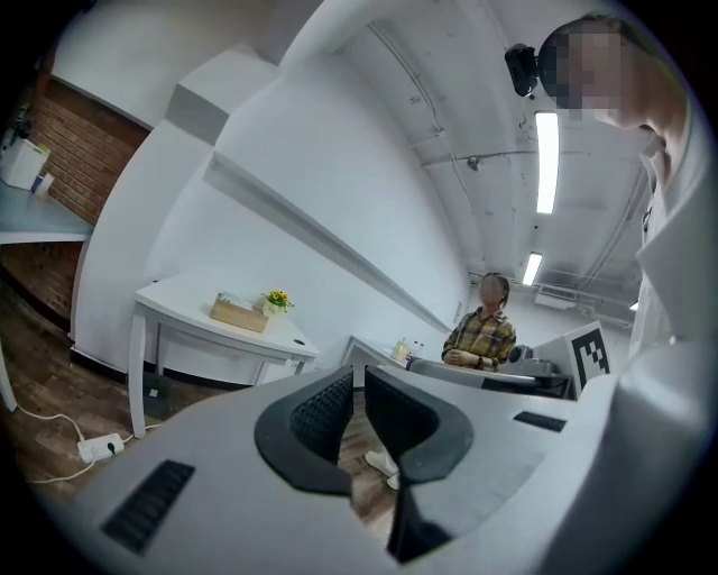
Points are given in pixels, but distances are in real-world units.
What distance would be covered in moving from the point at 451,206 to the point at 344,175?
2111mm

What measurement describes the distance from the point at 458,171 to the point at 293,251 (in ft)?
6.89

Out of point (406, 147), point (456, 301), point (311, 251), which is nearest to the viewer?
point (311, 251)

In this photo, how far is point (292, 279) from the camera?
48.85 inches

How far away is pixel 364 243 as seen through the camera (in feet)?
4.79

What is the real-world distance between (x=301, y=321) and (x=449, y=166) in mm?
2580

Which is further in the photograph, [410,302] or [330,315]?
[410,302]

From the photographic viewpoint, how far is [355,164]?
1.25m

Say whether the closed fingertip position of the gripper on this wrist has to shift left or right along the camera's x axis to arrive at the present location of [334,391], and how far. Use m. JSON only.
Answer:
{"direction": "left", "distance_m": 0.021}

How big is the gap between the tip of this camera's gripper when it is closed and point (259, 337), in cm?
67.0

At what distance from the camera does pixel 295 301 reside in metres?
1.29

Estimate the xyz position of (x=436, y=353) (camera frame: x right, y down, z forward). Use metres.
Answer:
(1.958, 1.715, 3.870)

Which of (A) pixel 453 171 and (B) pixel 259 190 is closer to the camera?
(B) pixel 259 190

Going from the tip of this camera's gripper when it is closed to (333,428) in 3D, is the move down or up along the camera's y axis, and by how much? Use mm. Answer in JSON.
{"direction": "down", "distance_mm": 29}

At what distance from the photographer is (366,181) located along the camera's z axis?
4.470 ft

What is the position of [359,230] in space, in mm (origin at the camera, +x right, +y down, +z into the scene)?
(5, -462, 1401)

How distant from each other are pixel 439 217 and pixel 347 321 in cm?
212.6

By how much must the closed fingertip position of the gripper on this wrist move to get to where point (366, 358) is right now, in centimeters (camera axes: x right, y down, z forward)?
(8.2, 85.7, 187.8)

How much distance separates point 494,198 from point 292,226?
288.1cm

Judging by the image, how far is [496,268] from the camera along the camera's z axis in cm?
358.8

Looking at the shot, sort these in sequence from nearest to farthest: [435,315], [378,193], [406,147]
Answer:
1. [378,193]
2. [406,147]
3. [435,315]

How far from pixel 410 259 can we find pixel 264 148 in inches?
70.22

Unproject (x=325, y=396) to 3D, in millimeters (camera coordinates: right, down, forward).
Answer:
(-17, 58, 78)

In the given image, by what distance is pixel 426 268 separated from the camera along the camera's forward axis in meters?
2.35

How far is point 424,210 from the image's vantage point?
209.4 cm

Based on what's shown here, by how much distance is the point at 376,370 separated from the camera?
0.10 m

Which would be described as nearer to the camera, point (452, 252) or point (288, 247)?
point (288, 247)
